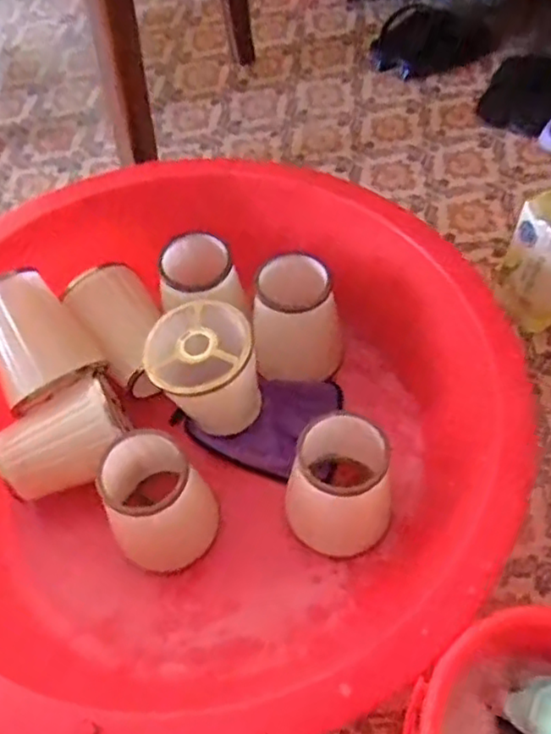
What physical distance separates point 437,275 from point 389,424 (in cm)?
19.2

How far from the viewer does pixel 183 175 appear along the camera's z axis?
0.898m

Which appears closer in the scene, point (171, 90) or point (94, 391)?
point (94, 391)

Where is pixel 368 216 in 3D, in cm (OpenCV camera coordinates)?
(11.4, -18.4, 82.6)

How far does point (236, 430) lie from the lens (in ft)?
2.750

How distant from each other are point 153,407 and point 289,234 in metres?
0.284

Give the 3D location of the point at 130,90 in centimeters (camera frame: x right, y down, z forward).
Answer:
(-21.5, -41.1, 99.8)

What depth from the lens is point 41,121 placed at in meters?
1.264

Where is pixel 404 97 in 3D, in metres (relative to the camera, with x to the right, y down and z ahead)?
(0.249, -0.522, 1.312)

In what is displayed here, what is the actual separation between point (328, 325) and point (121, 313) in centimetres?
26.1

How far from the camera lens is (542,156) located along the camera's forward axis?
1203mm

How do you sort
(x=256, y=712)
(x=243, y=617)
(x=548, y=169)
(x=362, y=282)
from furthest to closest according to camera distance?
(x=548, y=169), (x=362, y=282), (x=243, y=617), (x=256, y=712)

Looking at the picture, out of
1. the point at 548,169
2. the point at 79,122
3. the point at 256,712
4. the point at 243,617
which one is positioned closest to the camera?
the point at 256,712

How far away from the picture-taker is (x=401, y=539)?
75.6 cm

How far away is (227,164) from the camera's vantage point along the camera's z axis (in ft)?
2.873

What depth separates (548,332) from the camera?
955 millimetres

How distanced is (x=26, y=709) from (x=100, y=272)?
52.3cm

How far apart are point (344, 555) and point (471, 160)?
2.531 feet

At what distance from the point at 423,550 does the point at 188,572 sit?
0.266 metres

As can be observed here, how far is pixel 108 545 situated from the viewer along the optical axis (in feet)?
2.507

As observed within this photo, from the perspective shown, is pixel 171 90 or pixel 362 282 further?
pixel 171 90

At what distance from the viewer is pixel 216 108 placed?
1279 mm

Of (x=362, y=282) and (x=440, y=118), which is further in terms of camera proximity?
(x=440, y=118)
